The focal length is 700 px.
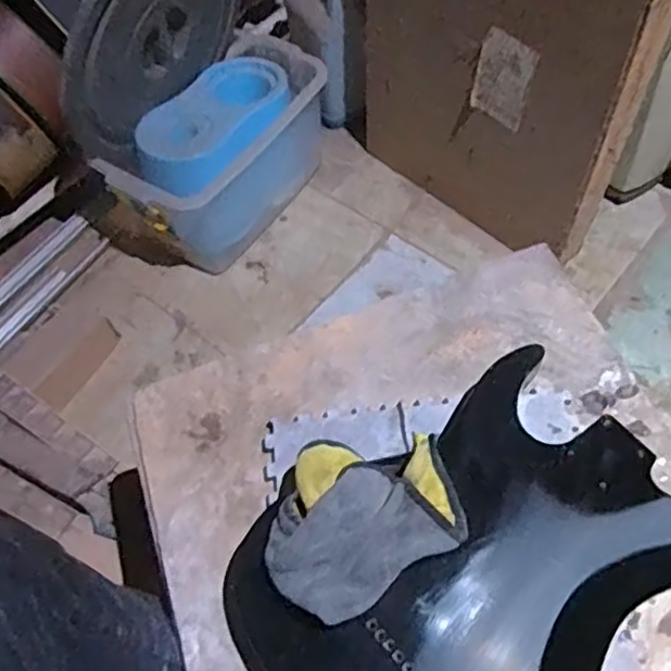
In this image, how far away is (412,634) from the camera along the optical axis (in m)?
0.560

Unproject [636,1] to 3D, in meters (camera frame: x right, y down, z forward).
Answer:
(0.360, -0.399, 0.839)

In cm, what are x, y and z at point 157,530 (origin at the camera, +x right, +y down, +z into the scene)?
(-17.1, 18.8, 67.8)

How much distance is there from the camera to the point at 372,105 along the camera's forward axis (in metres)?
1.366

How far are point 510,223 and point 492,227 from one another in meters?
0.062

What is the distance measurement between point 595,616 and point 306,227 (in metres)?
0.966

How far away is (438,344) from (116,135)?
29.98 inches

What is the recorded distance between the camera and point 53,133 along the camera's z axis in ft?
4.191

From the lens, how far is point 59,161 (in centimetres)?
131.1

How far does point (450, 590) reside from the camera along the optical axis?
1.887 ft

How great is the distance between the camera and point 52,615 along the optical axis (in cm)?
47.1

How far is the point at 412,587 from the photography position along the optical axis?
580mm

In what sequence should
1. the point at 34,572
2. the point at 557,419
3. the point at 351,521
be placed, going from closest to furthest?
the point at 34,572
the point at 351,521
the point at 557,419

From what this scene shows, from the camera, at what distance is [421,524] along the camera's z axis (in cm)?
56.3

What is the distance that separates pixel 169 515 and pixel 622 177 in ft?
3.335

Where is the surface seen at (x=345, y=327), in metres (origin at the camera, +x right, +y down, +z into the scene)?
(0.012, -0.009, 0.789)

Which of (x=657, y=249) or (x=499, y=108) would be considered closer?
(x=499, y=108)

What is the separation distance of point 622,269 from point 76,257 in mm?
1035

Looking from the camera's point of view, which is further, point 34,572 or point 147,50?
point 147,50

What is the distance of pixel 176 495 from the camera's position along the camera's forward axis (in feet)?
2.286

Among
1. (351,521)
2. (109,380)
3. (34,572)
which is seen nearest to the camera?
(34,572)

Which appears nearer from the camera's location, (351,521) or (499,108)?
(351,521)

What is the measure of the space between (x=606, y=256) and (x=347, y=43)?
633 millimetres
